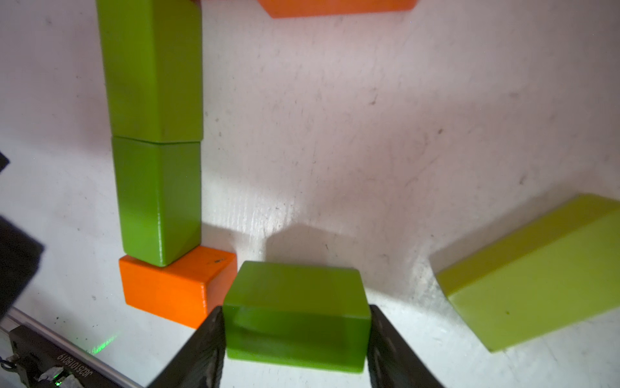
Question: The length of the end green block at pixel (158, 170) is what (millimeters)? Number only.
Answer: 61

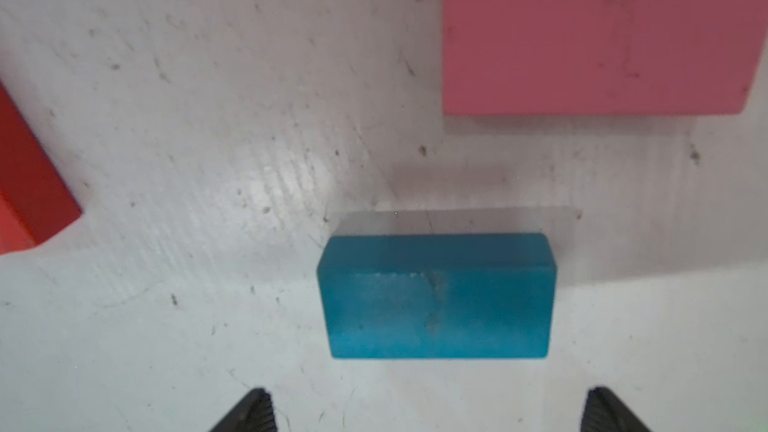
Question: The length of the blue block at pixel (418, 295) is what (millimeters)? Number only.
Answer: 59

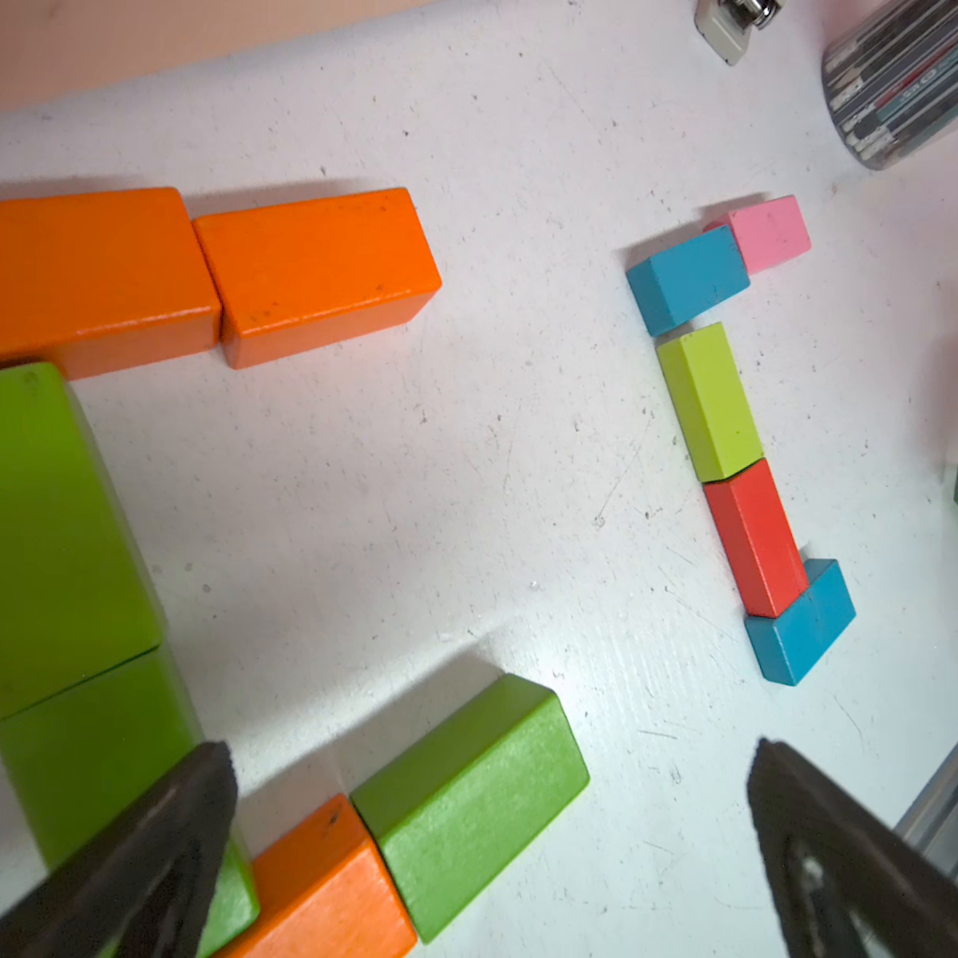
Question: The length of the green block at pixel (460, 803) is what (millimeters)? Number only.
Answer: 58

